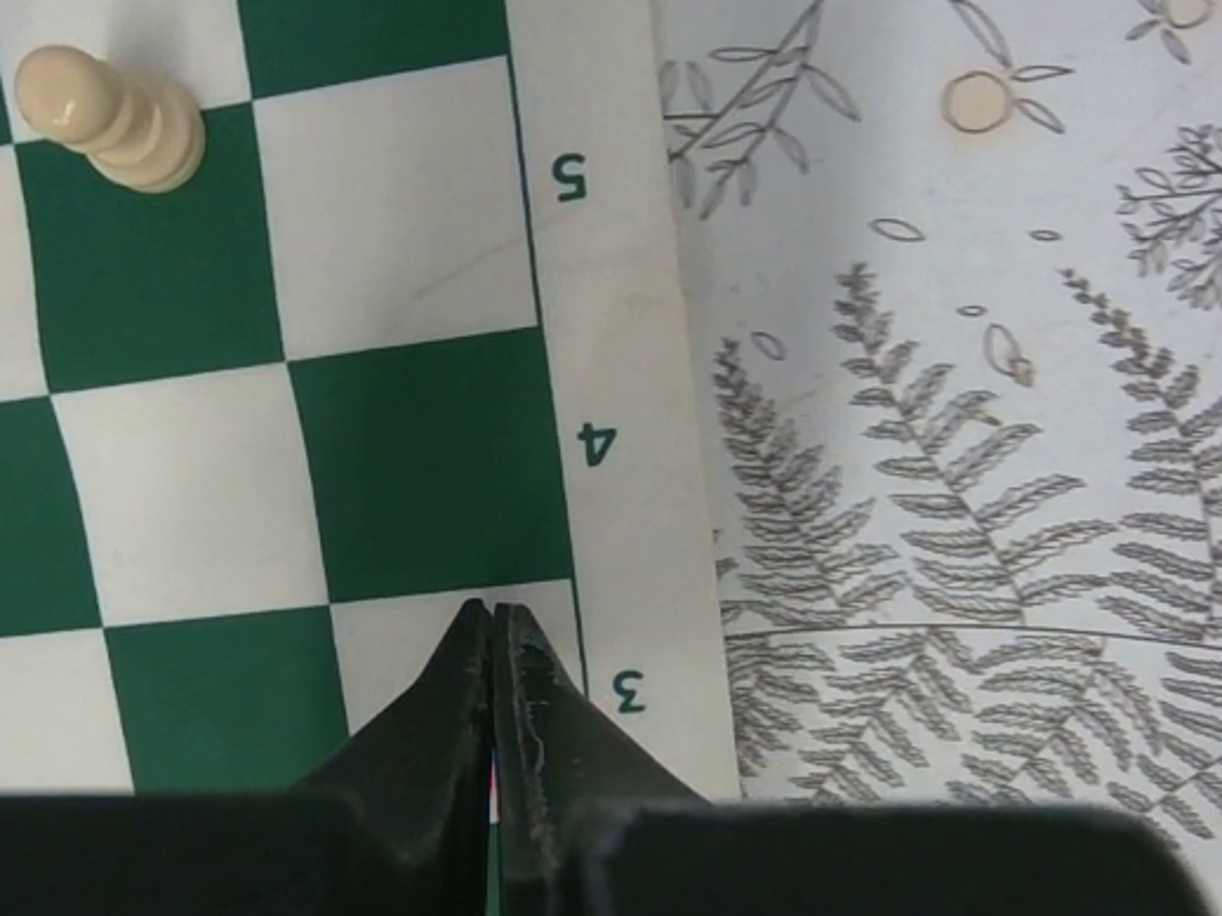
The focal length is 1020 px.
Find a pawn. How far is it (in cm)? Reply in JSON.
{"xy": [123, 116], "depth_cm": 13.3}
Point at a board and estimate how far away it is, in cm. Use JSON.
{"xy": [34, 514], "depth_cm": 15.6}
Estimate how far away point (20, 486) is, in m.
0.156
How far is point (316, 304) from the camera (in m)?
0.147
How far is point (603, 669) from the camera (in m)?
0.150
